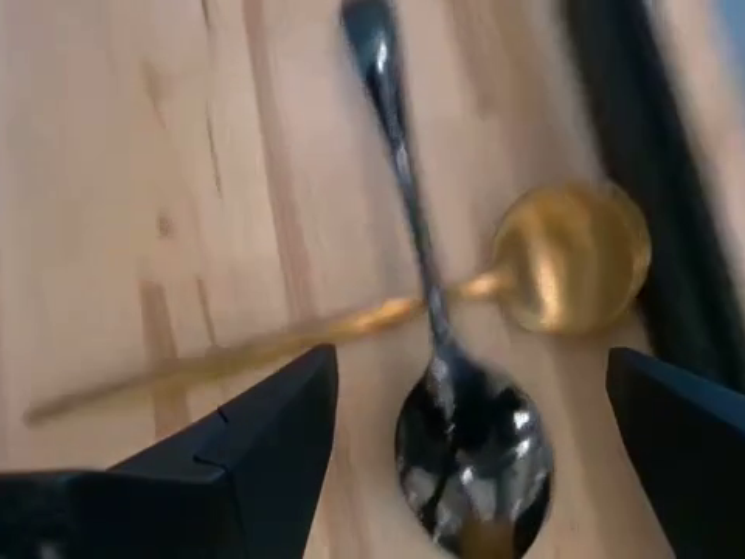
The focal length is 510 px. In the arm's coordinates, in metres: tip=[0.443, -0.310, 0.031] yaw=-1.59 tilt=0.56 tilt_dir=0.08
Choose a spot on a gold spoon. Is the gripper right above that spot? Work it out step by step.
Gold spoon: at (568, 266)
Spot straight below the gripper: (484, 368)
Gap right in the picture ≈ 0.021 m
Gap up in the picture ≈ 0.025 m
Picture right, in the arm's axes = (cos(yaw), sin(yaw)) = (cos(-1.59), sin(-1.59)) = (-0.019, -1.000)
Picture up, in the arm's axes = (-sin(yaw), cos(yaw)) = (1.000, -0.019)
Move = gap right × picture right + gap up × picture up = 0.021 × (-0.019, -1.000) + 0.025 × (1.000, -0.019) = (0.025, -0.021) m
Target = tip + move = (0.443, -0.310) + (0.025, -0.021) = (0.468, -0.331) m
Length of the move = √(0.025² + (-0.021)²) = 0.033 m
Lined up (within 0.02 m)? 0.033 ≥ 0.02, so no
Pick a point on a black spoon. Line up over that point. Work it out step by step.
Black spoon: at (469, 443)
Spot straight below the gripper: (484, 368)
Gap right in the picture ≈ -0.005 m
Gap up in the picture ≈ -0.018 m
Picture right, in the arm's axes = (cos(yaw), sin(yaw)) = (cos(-1.59), sin(-1.59)) = (-0.019, -1.000)
Picture up, in the arm's axes = (-sin(yaw), cos(yaw)) = (1.000, -0.019)
Move = gap right × picture right + gap up × picture up = -0.005 × (-0.019, -1.000) + (-0.018) × (1.000, -0.019) = (-0.018, 0.005) m
Target = tip + move = (0.443, -0.310) + (-0.018, 0.005) = (0.425, -0.305) m
Length of the move = √((-0.018)² + 0.005²) = 0.019 m
Lined up before moving (within 0.02 m)? 0.019 < 0.02, so yes
